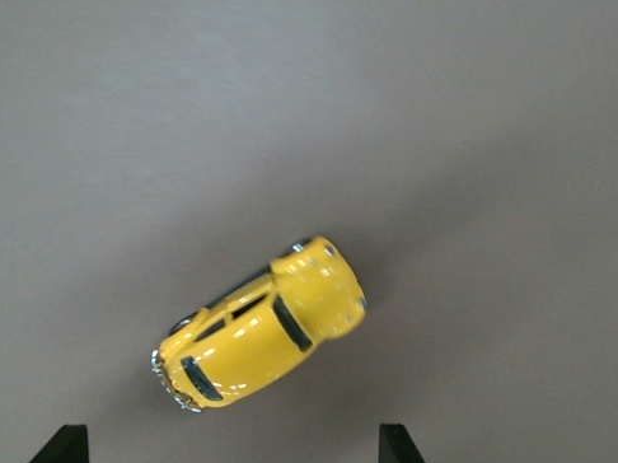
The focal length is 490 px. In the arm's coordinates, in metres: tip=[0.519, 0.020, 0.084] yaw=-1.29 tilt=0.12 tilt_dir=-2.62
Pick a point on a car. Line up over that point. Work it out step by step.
Car: pixel (260, 323)
Spot straight below the gripper: (239, 356)
Gap right in the image ~ 0.010 m
Gap up in the image ~ 0.015 m
Image right, in the arm's axes = (cos(yaw), sin(yaw)) = (cos(-1.29), sin(-1.29)) = (0.277, -0.961)
Image up, in the arm's axes = (-sin(yaw), cos(yaw)) = (0.961, 0.277)
Move = gap right * image right + gap up * image up = 0.010 * (0.277, -0.961) + 0.015 * (0.961, 0.277) = (0.017, -0.005) m
Goal = tip + move = (0.519, 0.020) + (0.017, -0.005) = (0.536, 0.015) m
Length of the move = sqrt(0.017**2 + (-0.005)**2) = 0.018 m
Lined up before moving (within 0.02 m)? 0.018 < 0.02, so yes
